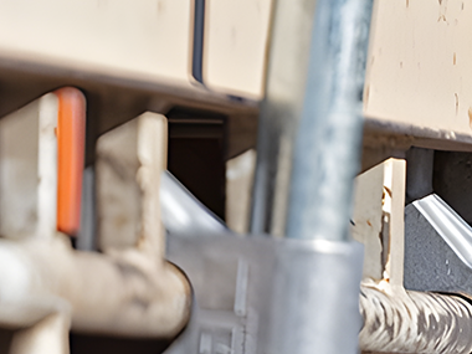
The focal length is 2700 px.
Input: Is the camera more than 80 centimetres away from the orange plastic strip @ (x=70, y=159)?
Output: Yes.
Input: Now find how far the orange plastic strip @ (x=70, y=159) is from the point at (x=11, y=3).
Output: Approximately 7.1 centimetres.
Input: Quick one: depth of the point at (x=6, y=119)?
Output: Approximately 115.3 centimetres.
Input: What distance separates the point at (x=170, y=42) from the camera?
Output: Approximately 120.0 centimetres.
